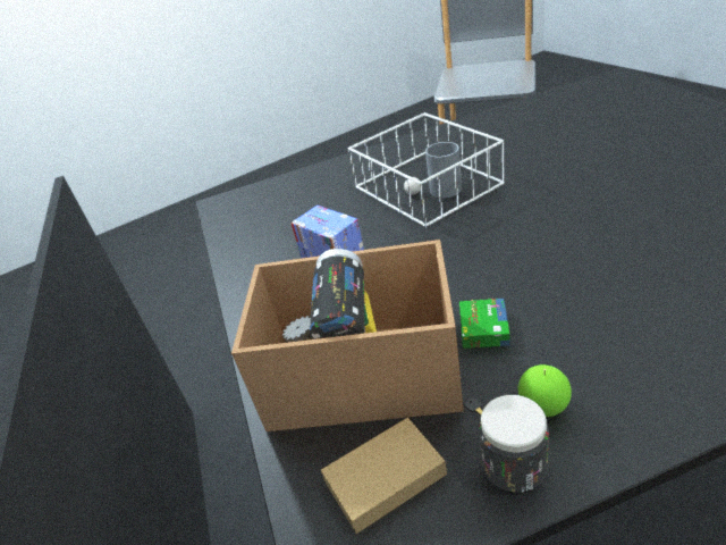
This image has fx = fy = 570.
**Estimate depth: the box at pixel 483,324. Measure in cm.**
That's 92.7 centimeters.

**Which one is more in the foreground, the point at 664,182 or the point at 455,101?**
The point at 664,182 sits closer.

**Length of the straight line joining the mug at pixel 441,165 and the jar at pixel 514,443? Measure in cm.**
Looks like 74.3 centimeters.

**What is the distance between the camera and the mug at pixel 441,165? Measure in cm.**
Roughly 126.3 centimeters from the viewpoint.

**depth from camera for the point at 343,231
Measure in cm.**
I'd say 95.4 centimeters.

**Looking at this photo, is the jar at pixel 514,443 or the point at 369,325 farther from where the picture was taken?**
I'd go with the point at 369,325.

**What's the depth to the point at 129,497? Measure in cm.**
I'd estimate 106.5 centimeters.

